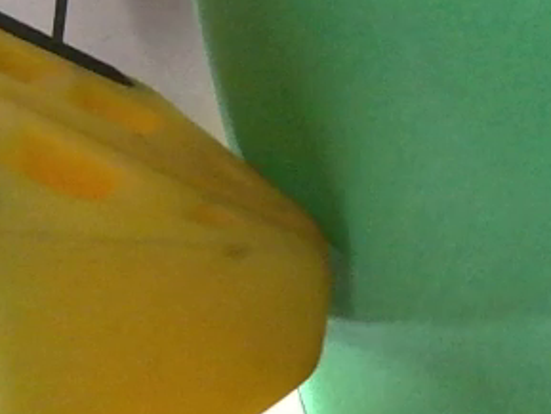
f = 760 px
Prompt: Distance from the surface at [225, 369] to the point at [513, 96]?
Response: About 3.6 centimeters.

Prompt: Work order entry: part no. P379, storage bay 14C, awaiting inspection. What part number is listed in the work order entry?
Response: Part no. P379

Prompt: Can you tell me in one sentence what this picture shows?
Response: A close-up, slightly blurry view of a yellow piece with orange patches on the left, next to a large smooth green surface on the right.

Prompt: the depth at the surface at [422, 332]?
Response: About 7.8 centimeters.

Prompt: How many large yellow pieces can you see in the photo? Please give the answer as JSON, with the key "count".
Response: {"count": 1}

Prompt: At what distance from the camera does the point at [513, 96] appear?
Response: About 6.6 centimeters.

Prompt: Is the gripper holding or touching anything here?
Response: The yellow piece, which may be a gripper finger, appears to be right up against the green surface, but it's hard to tell whether it's gripping it.

